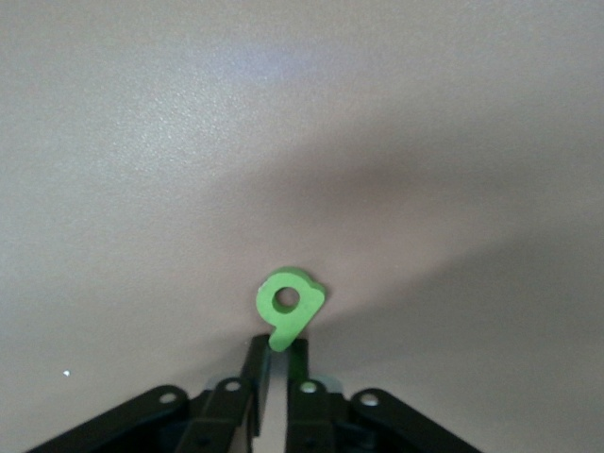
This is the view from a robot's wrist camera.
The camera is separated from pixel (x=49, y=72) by 14.0 cm.
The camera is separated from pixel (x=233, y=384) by 11.9 cm.
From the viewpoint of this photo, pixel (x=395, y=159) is 14.0 cm away.
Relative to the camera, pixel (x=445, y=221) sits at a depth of 14.4 cm.
